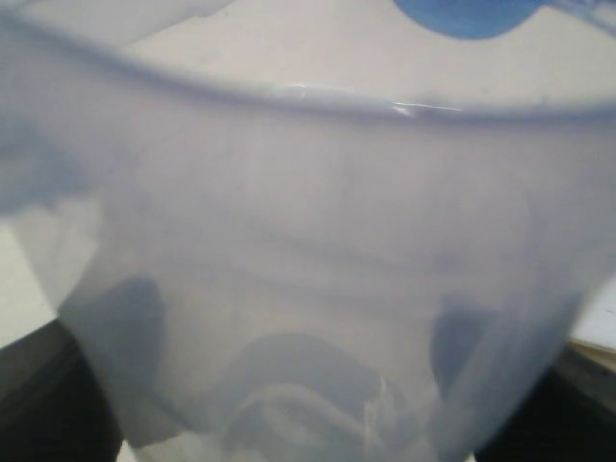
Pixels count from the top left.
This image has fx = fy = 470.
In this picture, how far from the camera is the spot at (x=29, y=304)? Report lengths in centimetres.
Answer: Around 22.1 centimeters
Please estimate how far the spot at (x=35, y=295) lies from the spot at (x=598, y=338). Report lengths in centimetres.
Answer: Around 25.4 centimeters
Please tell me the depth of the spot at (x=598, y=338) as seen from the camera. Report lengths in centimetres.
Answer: Around 20.7 centimeters
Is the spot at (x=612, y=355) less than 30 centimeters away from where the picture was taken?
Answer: Yes
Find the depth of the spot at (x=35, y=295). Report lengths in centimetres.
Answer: Around 22.5 centimeters
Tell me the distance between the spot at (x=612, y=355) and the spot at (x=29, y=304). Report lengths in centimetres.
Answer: Around 25.8 centimeters
